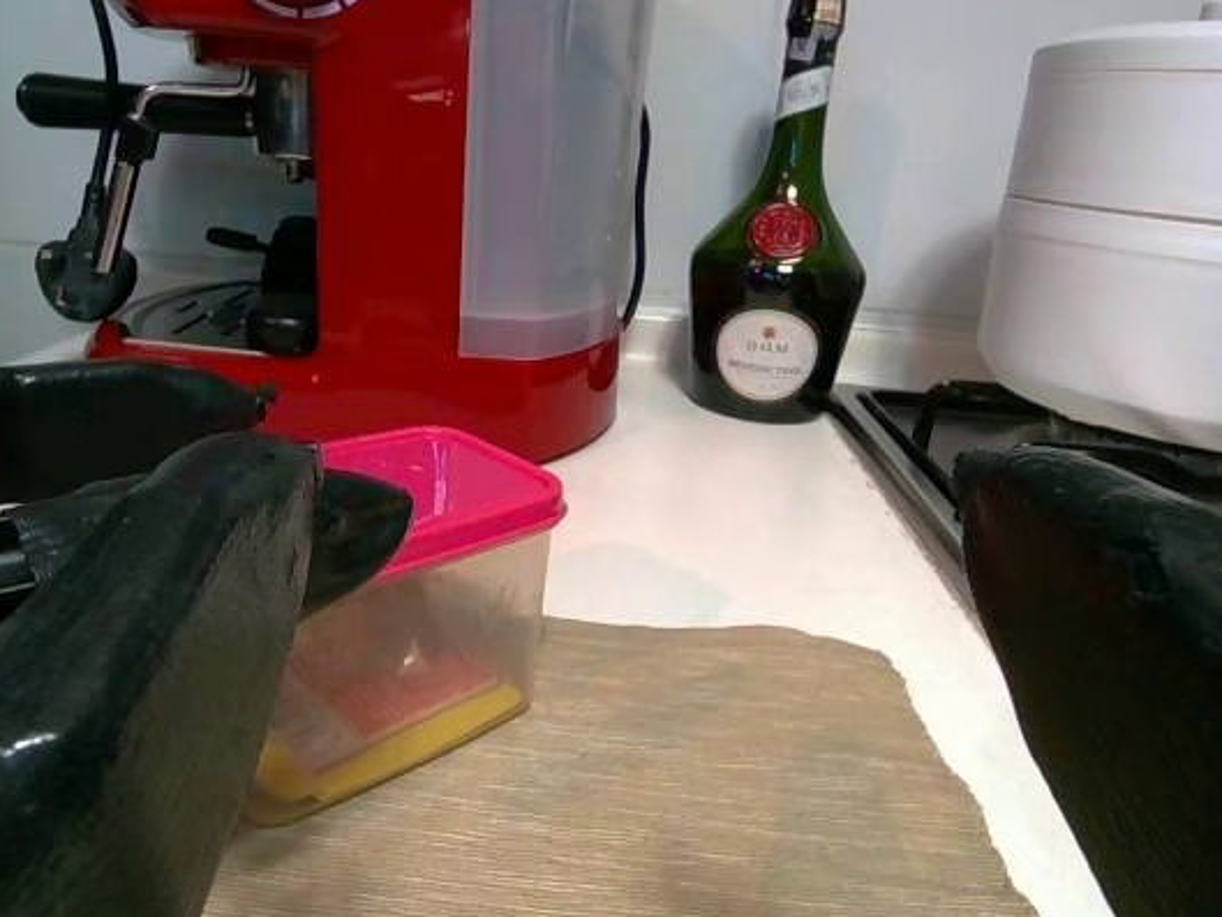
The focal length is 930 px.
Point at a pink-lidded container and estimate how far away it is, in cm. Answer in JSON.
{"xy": [419, 664], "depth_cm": 21.9}
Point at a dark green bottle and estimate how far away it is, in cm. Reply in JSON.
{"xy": [779, 271], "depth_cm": 51.7}
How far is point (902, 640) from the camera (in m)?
0.310
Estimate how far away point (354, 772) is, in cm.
21.7
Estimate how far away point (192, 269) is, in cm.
65.7
